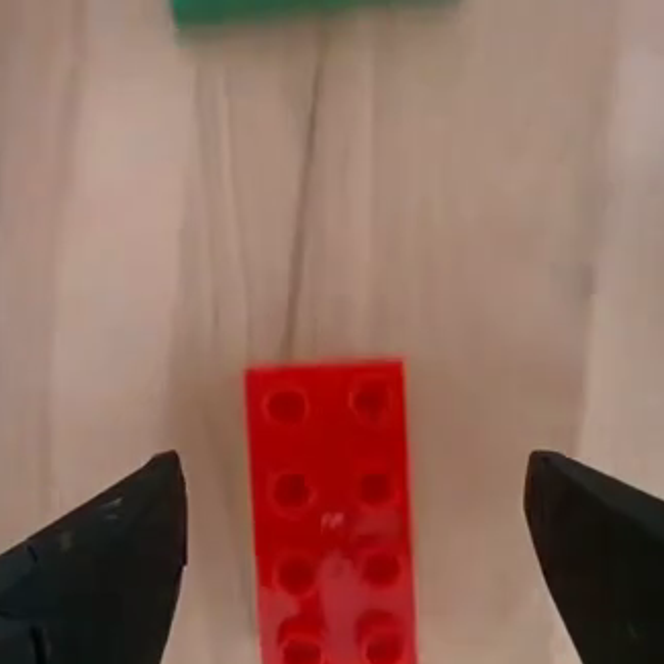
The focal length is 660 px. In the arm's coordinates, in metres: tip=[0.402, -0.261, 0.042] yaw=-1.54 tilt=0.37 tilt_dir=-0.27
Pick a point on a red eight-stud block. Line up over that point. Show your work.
Red eight-stud block: at (329, 519)
Going straight down, the gripper lands at: (339, 476)
Gap right in the image ≈ -0.001 m
Gap up in the image ≈ -0.008 m
Image right, in the arm's axes = (cos(yaw), sin(yaw)) = (cos(-1.54), sin(-1.54)) = (0.031, -1.000)
Image up, in the arm's axes = (-sin(yaw), cos(yaw)) = (1.000, 0.031)
Move = gap right · image right + gap up · image up = -0.001 · (0.031, -1.000) + (-0.008) · (1.000, 0.031) = (-0.008, 0.001) m
Goal = tip + move = (0.402, -0.261) + (-0.008, 0.001) = (0.394, -0.260) m
Length of the move = √((-0.008)² + 0.001²) = 0.008 m
Lined up before the move (within 0.02 m)? 0.008 < 0.02, so yes
